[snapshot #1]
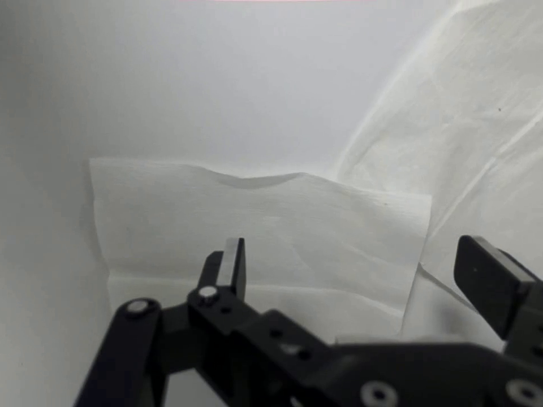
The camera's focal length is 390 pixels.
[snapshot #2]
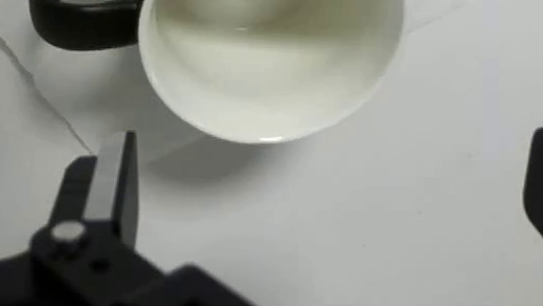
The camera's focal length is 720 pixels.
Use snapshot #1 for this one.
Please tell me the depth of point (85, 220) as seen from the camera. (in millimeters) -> 249 millimeters
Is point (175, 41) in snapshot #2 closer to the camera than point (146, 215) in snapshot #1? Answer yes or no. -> No
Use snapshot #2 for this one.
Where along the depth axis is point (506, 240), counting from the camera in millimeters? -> 449 millimeters
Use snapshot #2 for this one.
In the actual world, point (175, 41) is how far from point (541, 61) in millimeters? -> 194 millimeters
